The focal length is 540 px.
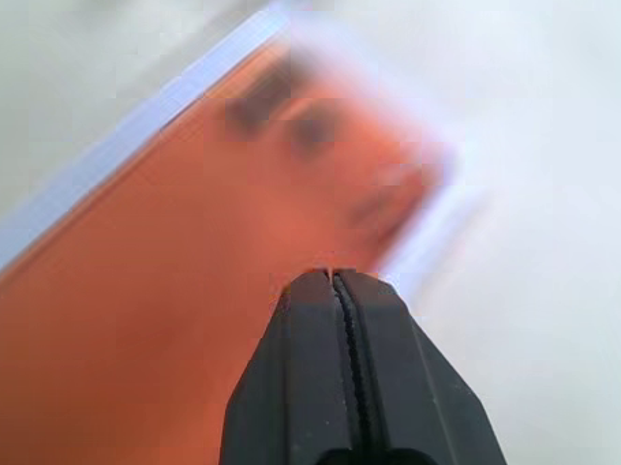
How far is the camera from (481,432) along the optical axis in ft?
0.204

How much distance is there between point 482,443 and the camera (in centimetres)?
6.1

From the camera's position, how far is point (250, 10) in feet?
0.503

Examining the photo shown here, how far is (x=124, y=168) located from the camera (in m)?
0.126

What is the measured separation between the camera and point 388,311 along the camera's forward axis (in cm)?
7.5

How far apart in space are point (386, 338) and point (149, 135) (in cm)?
8.8

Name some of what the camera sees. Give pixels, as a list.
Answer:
- phone (128, 334)

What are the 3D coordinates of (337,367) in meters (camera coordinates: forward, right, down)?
(0.066, 0.003, 0.017)

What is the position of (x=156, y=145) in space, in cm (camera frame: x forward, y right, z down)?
(13.1, -3.8, -2.1)

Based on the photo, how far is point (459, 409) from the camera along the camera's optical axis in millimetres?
64

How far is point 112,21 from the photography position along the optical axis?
14.4cm

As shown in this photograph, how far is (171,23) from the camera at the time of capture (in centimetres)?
14.7

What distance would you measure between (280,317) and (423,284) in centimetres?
7.0

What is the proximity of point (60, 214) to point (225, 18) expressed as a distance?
0.239 ft

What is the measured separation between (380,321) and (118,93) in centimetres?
9.8
